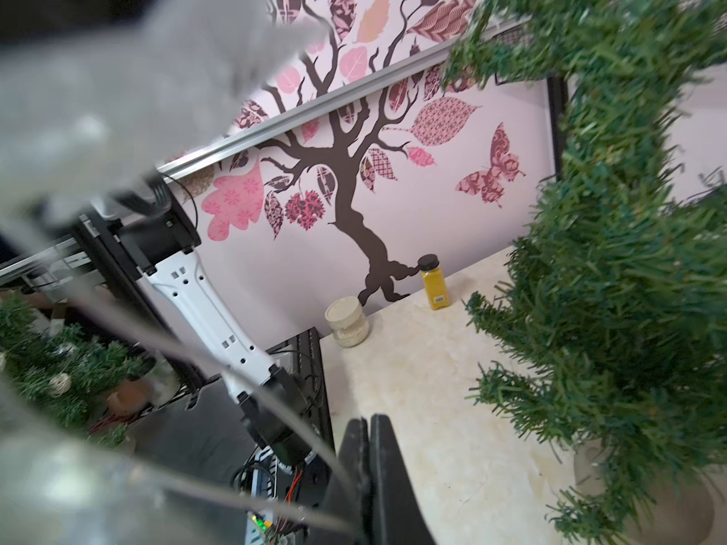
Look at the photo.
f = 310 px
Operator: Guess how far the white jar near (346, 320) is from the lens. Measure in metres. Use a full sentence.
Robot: Measured from the camera, the white jar near (346, 320) is 0.636 m away.
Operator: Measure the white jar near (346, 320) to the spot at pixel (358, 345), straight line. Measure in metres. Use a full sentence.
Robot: distance from the white jar near (346, 320) to the spot at pixel (358, 345) is roughly 0.069 m
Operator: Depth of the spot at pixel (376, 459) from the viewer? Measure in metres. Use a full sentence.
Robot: The camera sees the spot at pixel (376, 459) at a depth of 0.076 m.
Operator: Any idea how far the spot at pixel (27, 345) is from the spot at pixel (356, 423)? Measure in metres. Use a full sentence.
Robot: Taking depth into account, the spot at pixel (27, 345) and the spot at pixel (356, 423) are 0.685 m apart.
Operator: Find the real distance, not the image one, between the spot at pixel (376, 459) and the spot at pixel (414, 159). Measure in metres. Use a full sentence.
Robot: distance from the spot at pixel (376, 459) to the spot at pixel (414, 159) is roughly 0.691 m
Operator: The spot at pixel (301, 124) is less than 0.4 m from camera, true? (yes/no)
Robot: no
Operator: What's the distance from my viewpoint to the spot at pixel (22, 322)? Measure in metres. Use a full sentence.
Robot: From the viewpoint of this photo, the spot at pixel (22, 322) is 0.507 m away.
